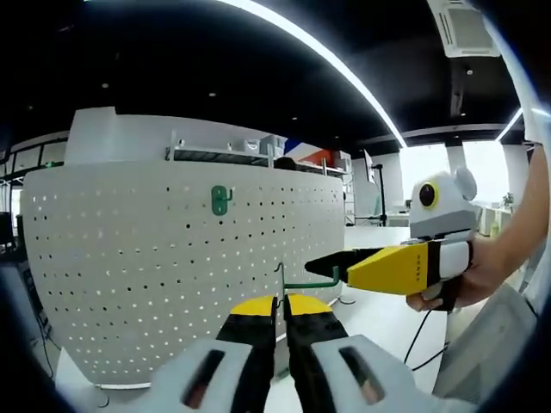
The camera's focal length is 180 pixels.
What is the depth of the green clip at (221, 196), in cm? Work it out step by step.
True size ≈ 4.5 cm
Edge pixels: (221, 185), (221, 215)
Apparent size = 215 - 185 = 30 px
Distance = focal length × true size / apparent size = 180 × 4.5 / 30 = 27.0 cm
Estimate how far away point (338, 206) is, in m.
0.494
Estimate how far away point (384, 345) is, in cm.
25.6
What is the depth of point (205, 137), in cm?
260.4
